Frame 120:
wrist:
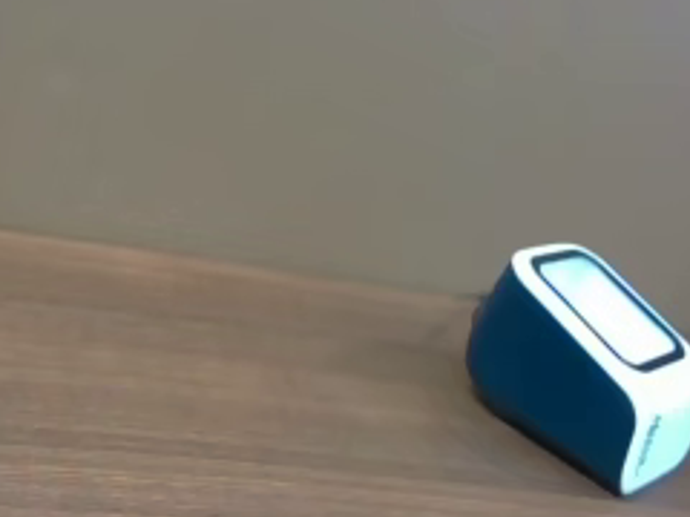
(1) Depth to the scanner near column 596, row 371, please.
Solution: The scanner near column 596, row 371 sits about 50 centimeters away.
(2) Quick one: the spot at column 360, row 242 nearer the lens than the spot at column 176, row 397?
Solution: No.
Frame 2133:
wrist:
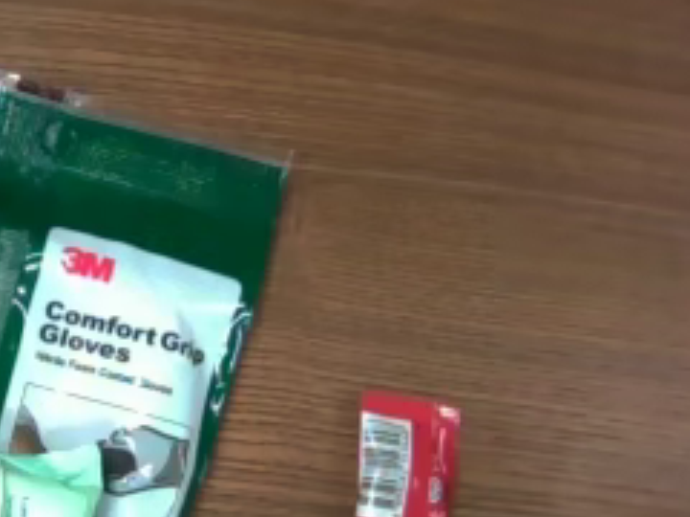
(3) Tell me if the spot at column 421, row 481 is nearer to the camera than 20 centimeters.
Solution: No.
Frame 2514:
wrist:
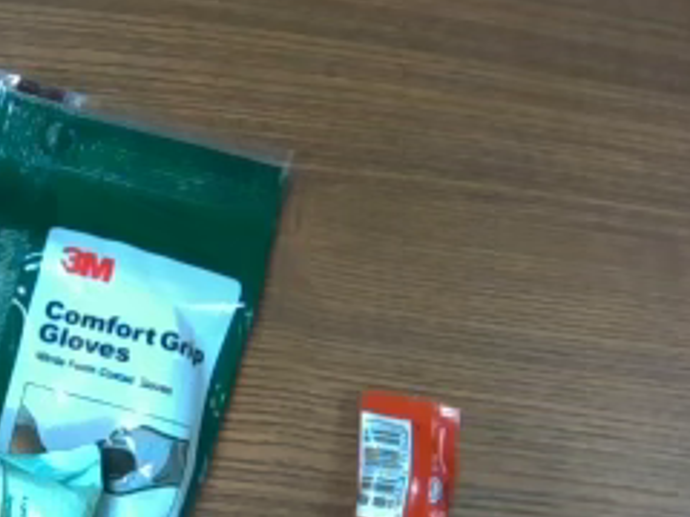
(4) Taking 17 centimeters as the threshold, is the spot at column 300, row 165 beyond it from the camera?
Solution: Yes.
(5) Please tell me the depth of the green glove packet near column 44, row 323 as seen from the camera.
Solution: The depth is 26 centimeters.
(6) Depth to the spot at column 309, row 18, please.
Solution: Roughly 32 centimeters from the viewpoint.
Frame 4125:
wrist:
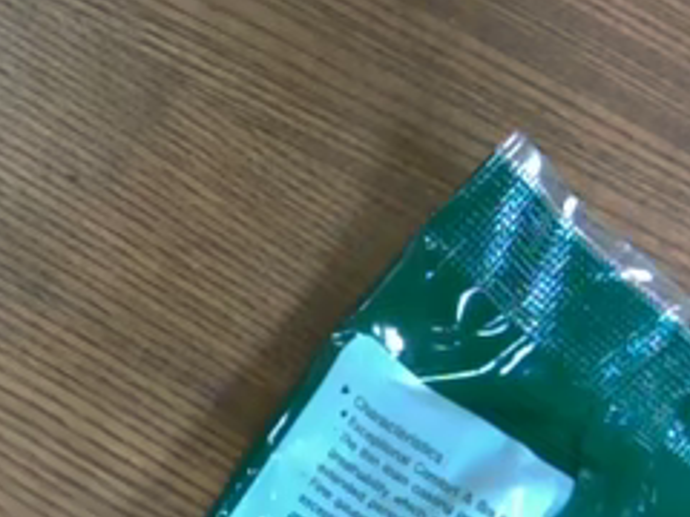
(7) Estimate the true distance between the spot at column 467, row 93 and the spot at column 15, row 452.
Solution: My estimate is 11 centimeters.
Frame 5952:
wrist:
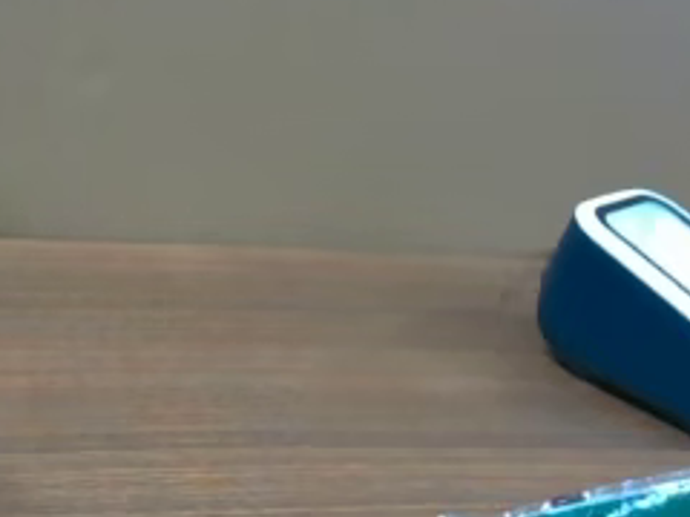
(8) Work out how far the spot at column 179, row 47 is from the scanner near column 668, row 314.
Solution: It comes to 31 centimeters.
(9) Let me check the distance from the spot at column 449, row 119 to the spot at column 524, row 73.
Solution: Around 5 centimeters.
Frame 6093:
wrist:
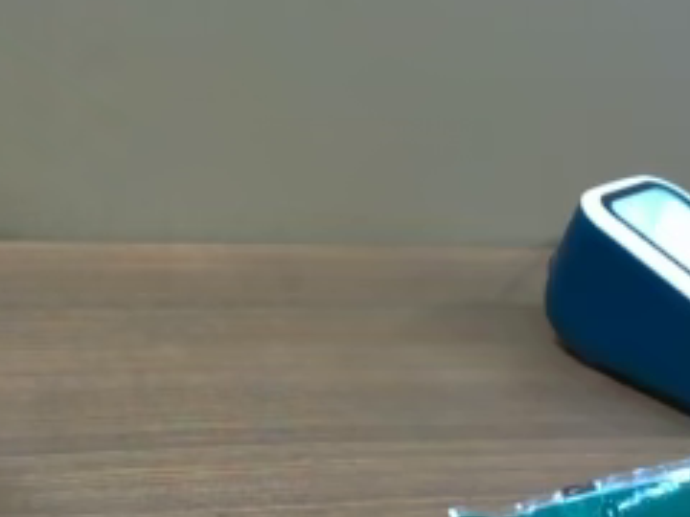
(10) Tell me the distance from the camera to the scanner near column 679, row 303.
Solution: Around 50 centimeters.
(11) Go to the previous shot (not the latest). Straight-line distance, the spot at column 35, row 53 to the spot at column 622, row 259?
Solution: Approximately 35 centimeters.
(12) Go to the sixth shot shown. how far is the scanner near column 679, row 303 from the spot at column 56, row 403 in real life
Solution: Estimated: 31 centimeters.
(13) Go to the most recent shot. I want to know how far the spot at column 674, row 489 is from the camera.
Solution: The camera is 42 centimeters from the spot at column 674, row 489.
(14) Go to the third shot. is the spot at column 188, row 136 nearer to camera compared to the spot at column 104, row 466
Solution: No.
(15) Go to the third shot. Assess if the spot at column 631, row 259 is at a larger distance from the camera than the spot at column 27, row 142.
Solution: Yes.
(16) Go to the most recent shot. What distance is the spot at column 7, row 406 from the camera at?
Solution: The depth is 42 centimeters.
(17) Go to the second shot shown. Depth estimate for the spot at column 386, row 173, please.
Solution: About 32 centimeters from the camera.
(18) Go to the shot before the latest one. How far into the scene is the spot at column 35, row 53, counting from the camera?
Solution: That's 55 centimeters.
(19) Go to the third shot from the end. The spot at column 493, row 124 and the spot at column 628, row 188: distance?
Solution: Somewhere around 3 centimeters.
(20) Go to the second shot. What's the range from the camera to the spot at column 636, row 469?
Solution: Its depth is about 33 centimeters.
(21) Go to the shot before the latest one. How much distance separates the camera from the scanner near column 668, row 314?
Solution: I'd say 50 centimeters.
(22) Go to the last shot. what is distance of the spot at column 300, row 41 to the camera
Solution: Close to 60 centimeters.
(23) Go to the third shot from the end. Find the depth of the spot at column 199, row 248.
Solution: I'd say 18 centimeters.
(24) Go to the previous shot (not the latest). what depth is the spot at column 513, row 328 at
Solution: Depth: 60 centimeters.
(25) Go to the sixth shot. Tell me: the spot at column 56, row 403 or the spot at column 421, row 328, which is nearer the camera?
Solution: That's the spot at column 56, row 403.
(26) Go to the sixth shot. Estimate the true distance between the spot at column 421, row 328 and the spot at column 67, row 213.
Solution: Estimated: 24 centimeters.
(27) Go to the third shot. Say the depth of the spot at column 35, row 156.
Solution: 27 centimeters or so.
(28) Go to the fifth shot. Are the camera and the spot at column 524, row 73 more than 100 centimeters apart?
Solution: No.
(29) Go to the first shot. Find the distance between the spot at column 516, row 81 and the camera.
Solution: Close to 65 centimeters.
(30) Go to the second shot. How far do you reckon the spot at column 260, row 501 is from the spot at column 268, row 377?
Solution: Best guess: 4 centimeters.
